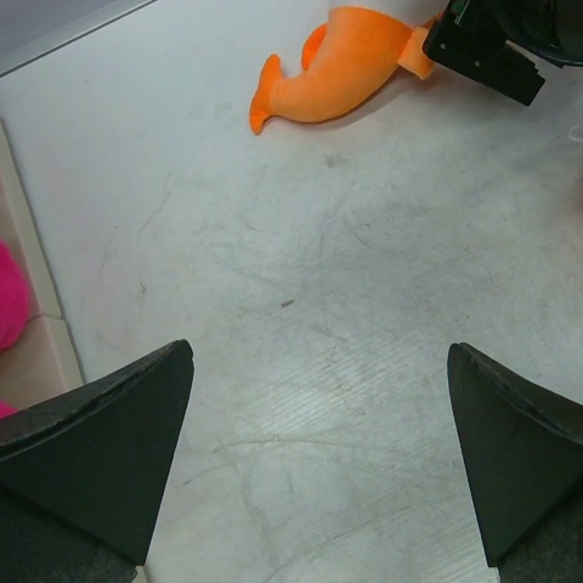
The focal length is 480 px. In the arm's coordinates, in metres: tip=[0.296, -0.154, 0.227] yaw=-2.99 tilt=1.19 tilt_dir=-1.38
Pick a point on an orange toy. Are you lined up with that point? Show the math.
Orange toy: at (355, 51)
Going straight down, the gripper lands at: (362, 407)
Gap right in the picture ≈ 0.000 m
Gap up in the picture ≈ 0.265 m
Picture right, in the arm's axes = (cos(yaw), sin(yaw)) = (cos(-2.99), sin(-2.99)) = (-0.989, -0.151)
Picture up, in the arm's axes = (-sin(yaw), cos(yaw)) = (0.151, -0.989)
Move = gap right × picture right + gap up × picture up = 0.000 × (-0.989, -0.151) + 0.265 × (0.151, -0.989) = (0.040, -0.262) m
New position = tip + move = (0.296, -0.154) + (0.040, -0.262) = (0.336, -0.416) m
Distance to move = √(0.040² + (-0.262)²) = 0.265 m
Lined up (within 0.02 m)? 0.265 ≥ 0.02, so no
